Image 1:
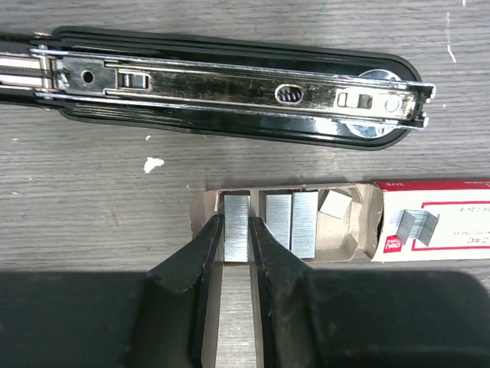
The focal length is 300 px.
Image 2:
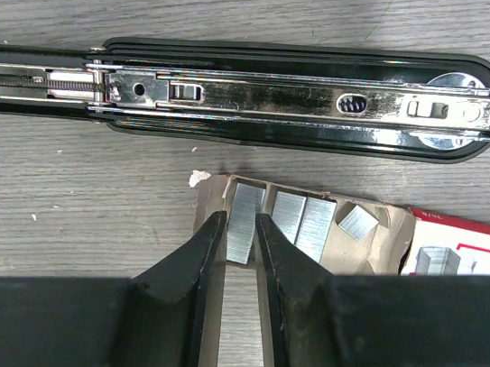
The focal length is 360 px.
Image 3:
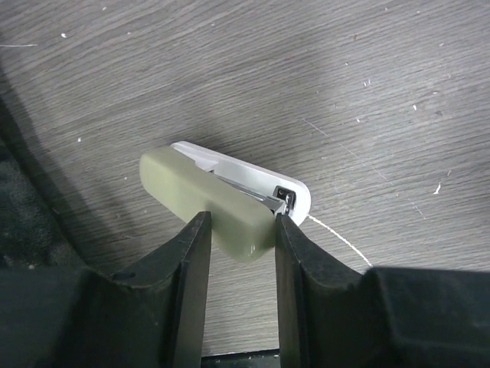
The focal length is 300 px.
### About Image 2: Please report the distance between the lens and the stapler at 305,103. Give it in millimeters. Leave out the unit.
116

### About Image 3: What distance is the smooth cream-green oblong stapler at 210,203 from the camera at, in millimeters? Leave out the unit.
143

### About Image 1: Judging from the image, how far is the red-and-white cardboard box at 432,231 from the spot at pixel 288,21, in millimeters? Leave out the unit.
117

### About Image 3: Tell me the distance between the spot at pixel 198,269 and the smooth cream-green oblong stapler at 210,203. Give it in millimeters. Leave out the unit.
57

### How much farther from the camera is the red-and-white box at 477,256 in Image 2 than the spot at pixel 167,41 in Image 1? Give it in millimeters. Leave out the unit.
22

